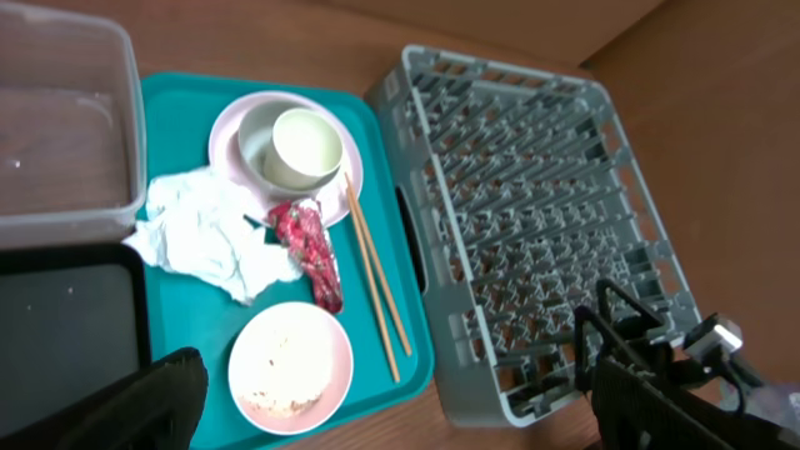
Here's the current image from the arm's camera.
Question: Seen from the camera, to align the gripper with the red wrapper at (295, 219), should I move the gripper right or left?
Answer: left

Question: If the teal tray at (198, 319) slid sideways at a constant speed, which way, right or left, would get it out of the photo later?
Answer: right

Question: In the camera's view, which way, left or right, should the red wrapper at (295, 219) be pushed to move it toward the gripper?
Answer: right

